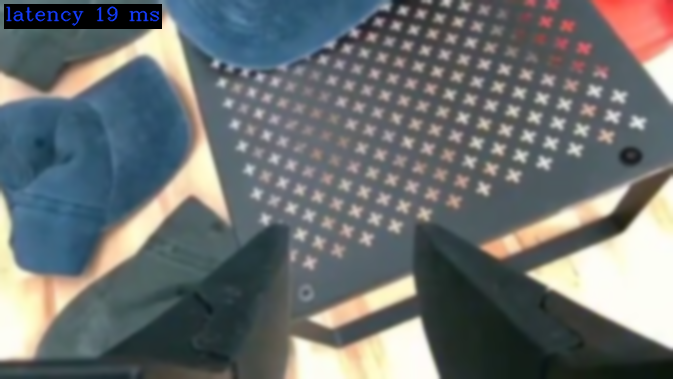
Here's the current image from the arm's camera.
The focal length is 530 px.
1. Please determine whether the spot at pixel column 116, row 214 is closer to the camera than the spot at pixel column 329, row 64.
no
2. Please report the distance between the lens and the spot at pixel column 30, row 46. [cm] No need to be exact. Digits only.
54
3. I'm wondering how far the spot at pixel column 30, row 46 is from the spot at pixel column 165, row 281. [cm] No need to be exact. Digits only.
32
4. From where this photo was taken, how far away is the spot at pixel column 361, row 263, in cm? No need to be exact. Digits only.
27
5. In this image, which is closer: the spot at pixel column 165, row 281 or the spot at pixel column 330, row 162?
spot at pixel column 330, row 162
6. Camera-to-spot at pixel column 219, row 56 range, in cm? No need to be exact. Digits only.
32
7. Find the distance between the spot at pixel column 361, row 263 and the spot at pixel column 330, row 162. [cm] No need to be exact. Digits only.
6
